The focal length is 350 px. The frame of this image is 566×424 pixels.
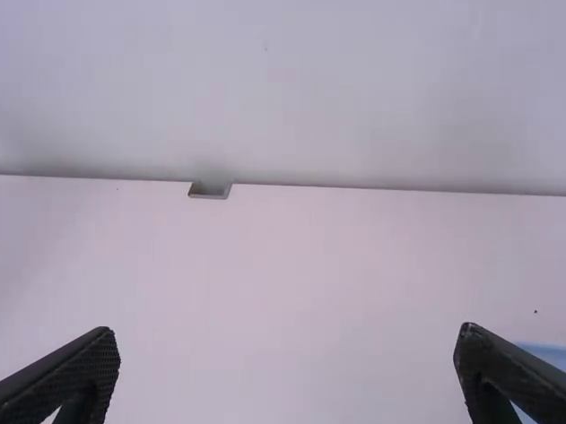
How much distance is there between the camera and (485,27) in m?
0.337

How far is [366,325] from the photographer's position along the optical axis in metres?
0.379

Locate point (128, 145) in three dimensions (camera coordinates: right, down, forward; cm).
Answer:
(-23.9, -10.3, 54.4)

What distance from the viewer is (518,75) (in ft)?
1.203

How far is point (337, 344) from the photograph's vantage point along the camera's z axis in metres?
0.371

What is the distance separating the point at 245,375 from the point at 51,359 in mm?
322

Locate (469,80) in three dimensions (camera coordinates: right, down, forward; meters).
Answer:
(0.202, -0.143, 0.379)

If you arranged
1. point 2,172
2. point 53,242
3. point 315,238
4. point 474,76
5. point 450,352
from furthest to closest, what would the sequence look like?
1. point 2,172
2. point 53,242
3. point 315,238
4. point 474,76
5. point 450,352

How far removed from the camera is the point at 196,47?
40.3cm

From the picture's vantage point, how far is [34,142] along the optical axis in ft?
1.880

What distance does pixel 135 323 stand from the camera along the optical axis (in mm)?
414

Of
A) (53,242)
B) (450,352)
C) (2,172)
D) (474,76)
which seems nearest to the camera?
(450,352)

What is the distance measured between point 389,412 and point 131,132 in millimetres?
489

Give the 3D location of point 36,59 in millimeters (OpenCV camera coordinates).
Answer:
(-317, -196, 450)

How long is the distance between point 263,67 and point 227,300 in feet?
0.908

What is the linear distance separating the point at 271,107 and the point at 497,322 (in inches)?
13.99

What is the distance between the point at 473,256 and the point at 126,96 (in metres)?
0.487

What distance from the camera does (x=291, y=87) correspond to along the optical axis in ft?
1.387

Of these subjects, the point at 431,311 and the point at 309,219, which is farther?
the point at 309,219

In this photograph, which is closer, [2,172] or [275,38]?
[275,38]

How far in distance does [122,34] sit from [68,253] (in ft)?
0.988

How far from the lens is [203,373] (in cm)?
37.0

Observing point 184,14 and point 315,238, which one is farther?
point 315,238
